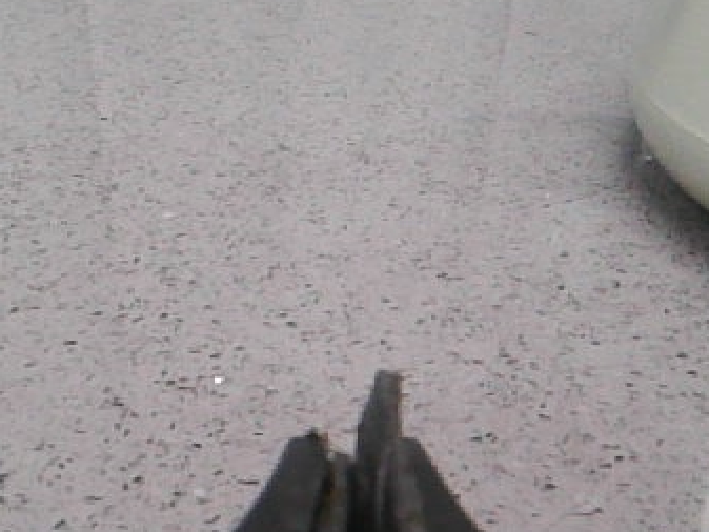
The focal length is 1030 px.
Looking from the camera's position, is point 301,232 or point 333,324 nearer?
point 333,324

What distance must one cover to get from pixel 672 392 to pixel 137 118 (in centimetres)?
22.1

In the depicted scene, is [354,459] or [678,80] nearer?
[354,459]

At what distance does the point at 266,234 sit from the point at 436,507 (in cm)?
21.3

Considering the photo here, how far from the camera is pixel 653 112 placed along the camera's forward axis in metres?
0.32

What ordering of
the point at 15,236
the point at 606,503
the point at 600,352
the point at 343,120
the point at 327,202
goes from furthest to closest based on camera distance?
the point at 343,120 > the point at 327,202 > the point at 15,236 > the point at 600,352 > the point at 606,503

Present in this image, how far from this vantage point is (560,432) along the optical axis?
0.762 ft

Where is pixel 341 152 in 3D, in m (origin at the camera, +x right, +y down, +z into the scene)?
(-0.004, -0.040, 0.365)

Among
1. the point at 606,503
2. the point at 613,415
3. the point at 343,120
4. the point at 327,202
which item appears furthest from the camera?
the point at 343,120

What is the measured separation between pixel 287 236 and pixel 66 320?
2.91 inches

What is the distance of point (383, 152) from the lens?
1.206 feet

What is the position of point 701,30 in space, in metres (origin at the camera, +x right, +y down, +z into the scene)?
(0.098, -0.067, 0.293)

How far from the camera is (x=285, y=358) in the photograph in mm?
251

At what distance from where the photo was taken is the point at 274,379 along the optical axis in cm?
24.3

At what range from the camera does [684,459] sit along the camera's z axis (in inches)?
8.92

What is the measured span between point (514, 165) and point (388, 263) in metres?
0.09

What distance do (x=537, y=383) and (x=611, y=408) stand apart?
0.02 meters

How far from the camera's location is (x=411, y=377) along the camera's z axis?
24.8cm

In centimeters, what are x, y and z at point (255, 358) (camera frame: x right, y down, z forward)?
(-2.4, 2.3, 25.0)

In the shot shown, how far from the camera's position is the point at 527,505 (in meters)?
0.21

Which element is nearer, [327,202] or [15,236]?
[15,236]

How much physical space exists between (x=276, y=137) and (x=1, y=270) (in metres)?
0.12

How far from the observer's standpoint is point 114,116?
1.250 ft
